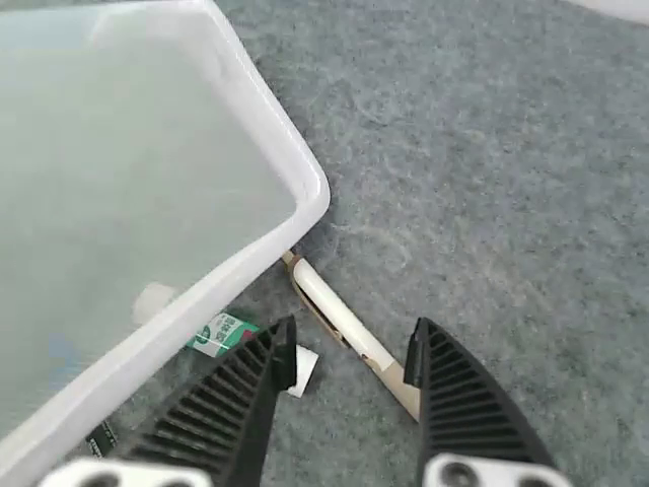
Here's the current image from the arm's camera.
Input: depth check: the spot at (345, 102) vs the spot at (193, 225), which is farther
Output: The spot at (345, 102).
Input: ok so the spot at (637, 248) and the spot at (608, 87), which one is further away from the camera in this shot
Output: The spot at (608, 87).
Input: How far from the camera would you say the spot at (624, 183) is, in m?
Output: 0.255 metres.
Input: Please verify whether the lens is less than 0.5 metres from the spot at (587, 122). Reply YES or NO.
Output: YES.
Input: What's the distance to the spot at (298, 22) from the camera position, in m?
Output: 0.292 metres.
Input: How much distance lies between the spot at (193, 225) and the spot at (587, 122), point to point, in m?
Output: 0.233 metres.
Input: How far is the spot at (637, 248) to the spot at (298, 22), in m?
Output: 0.233 metres.
